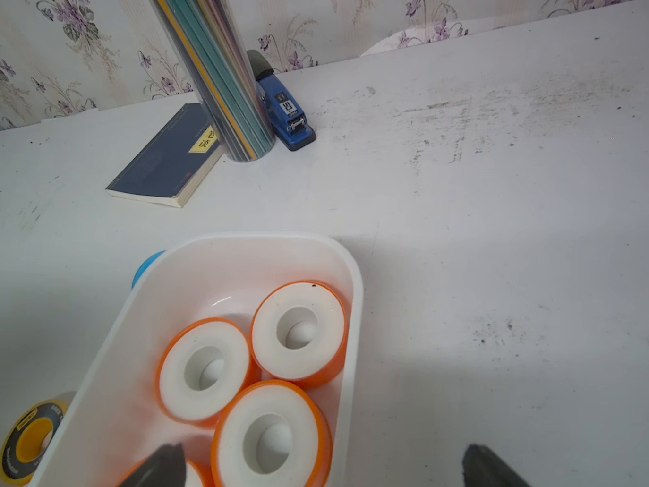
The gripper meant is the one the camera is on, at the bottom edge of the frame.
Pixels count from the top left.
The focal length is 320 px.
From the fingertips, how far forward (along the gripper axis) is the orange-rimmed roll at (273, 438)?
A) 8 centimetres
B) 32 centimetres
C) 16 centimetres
A
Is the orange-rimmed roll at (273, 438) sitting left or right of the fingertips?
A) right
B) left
B
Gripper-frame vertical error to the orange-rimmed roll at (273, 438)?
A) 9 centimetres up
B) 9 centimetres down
B
